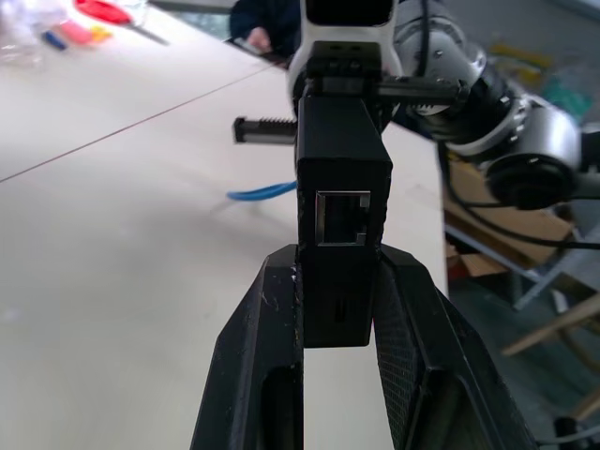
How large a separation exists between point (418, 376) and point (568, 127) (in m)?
0.30

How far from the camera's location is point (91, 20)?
20.75 inches

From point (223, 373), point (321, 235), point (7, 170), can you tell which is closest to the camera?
point (223, 373)

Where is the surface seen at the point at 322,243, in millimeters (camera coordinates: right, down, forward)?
(5, 4, 88)

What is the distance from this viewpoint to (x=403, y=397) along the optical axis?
67 mm

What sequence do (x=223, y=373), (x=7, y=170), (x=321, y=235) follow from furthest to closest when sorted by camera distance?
(x=7, y=170) > (x=321, y=235) > (x=223, y=373)

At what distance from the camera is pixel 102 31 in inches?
20.08

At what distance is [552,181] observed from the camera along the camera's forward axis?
0.913ft

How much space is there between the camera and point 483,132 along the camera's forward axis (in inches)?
10.93

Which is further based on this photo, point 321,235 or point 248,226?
point 248,226

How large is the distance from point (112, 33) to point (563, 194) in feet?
1.95

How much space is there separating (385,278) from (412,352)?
2.3cm

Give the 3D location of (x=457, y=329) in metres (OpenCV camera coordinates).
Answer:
(0.028, 0.019, 0.066)

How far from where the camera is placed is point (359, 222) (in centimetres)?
8.7

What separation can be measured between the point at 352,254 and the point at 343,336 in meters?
0.03

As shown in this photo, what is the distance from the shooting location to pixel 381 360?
86mm

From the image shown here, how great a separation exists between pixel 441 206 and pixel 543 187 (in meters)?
0.22

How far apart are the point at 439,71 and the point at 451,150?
0.07 metres

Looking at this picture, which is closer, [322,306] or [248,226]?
[322,306]

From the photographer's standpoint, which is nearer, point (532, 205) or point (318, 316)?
point (318, 316)

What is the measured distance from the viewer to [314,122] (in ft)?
0.33

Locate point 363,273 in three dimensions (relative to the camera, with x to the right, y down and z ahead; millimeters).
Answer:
(15, 11, 89)

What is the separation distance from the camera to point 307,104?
11.4 cm
